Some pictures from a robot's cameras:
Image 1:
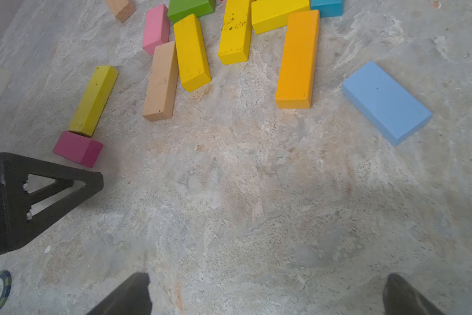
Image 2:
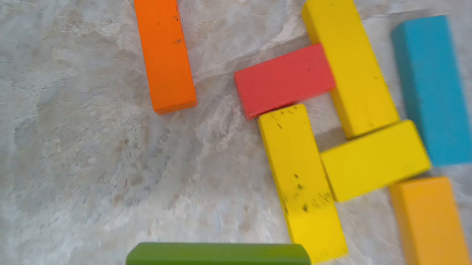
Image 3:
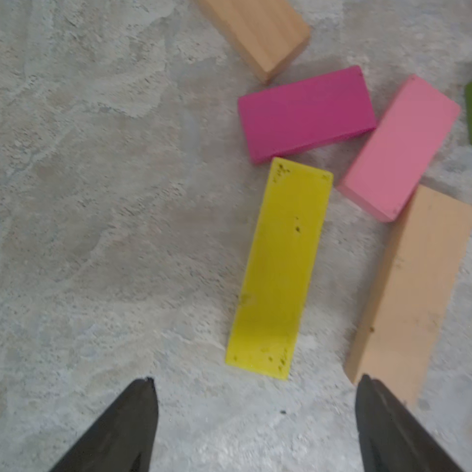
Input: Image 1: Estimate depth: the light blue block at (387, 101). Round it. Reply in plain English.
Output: The light blue block at (387, 101) appears at a camera distance of 7 inches.
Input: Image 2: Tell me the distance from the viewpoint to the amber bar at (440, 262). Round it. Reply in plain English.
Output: The z-distance from the camera to the amber bar at (440, 262) is 6 inches.
